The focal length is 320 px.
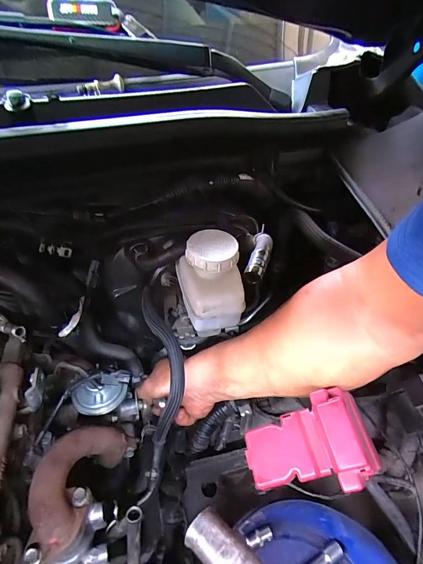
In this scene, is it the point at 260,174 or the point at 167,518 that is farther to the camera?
the point at 167,518

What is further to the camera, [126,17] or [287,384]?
[126,17]

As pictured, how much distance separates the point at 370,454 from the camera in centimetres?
30.8

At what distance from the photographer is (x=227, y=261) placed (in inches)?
12.85

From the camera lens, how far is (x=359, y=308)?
0.934ft

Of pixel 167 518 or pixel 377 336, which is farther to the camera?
pixel 167 518

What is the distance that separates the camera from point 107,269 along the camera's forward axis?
47.5cm

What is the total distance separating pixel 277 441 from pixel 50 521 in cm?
22.0

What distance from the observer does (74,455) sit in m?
0.349

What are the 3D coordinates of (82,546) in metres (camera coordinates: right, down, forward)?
(-0.130, 0.265, 0.325)

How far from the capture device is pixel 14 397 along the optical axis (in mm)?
339

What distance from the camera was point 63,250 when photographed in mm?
488

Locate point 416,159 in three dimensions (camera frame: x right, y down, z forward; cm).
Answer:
(26.4, -15.8, 41.7)

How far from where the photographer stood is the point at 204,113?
35.6cm

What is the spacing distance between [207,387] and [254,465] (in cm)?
13.0

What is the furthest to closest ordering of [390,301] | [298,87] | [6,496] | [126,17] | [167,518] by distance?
[167,518]
[298,87]
[126,17]
[6,496]
[390,301]

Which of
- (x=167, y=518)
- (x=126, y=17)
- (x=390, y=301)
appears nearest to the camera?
(x=390, y=301)

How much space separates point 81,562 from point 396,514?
12.66 inches

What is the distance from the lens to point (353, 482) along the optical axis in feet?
0.869

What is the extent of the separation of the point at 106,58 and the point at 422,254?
398 millimetres

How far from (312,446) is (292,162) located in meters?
0.357

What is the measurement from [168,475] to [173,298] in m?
0.314

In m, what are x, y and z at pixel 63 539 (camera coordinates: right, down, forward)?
(-0.137, 0.238, 0.299)
